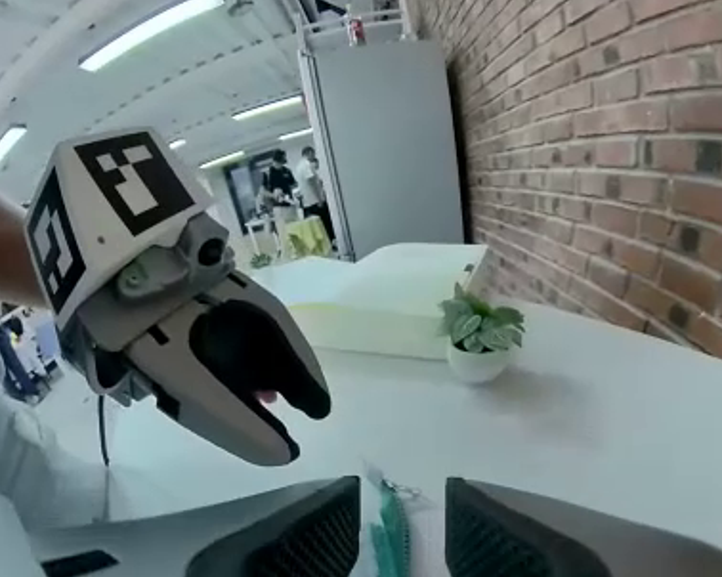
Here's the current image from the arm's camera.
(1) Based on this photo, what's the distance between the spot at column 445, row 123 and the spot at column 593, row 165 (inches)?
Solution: Roughly 31.1 inches in a straight line.
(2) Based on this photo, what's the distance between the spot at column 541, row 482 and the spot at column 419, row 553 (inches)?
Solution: Roughly 4.0 inches in a straight line.
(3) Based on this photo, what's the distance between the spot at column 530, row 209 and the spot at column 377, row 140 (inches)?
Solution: Roughly 26.8 inches in a straight line.
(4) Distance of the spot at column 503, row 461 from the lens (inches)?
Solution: That's 7.0 inches.
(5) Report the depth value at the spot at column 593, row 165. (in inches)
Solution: Roughly 18.0 inches from the viewpoint.
